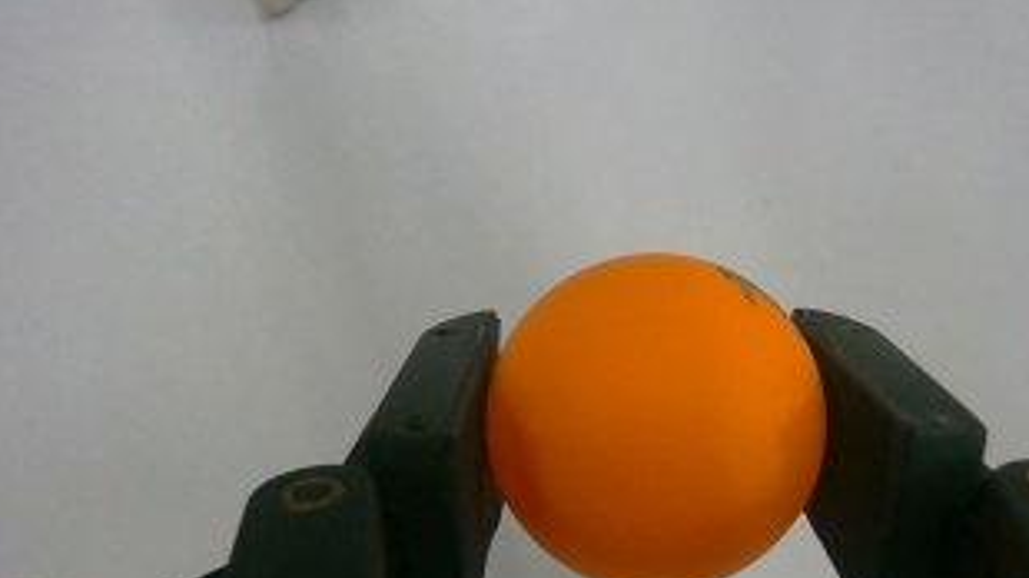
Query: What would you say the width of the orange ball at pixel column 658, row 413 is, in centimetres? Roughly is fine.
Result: roughly 4 centimetres
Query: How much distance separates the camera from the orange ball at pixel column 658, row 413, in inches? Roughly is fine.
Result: roughly 3 inches
